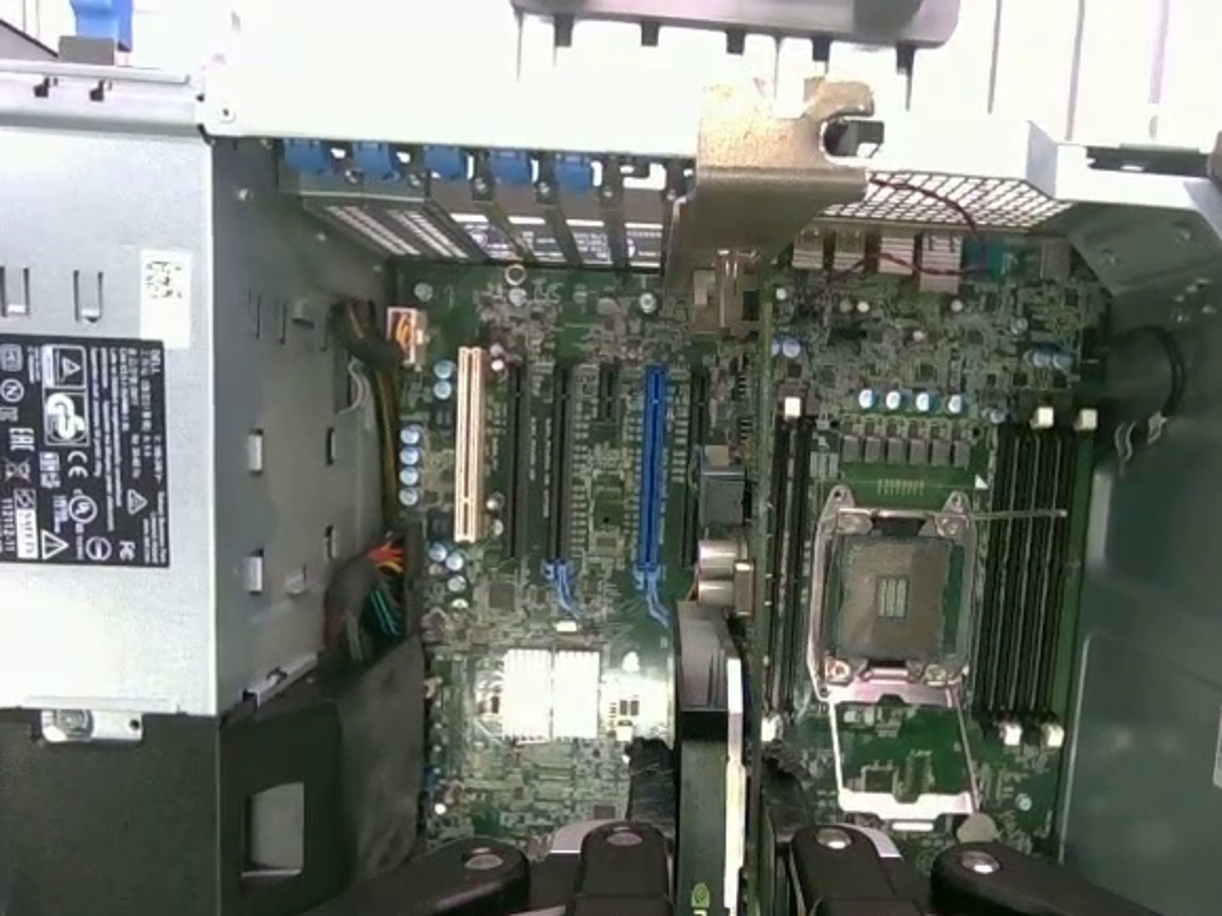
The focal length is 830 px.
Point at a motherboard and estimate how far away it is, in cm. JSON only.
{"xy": [606, 454], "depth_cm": 38.1}
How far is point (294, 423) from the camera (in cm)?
28.8
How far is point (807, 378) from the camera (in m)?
0.380
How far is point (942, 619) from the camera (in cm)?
39.2
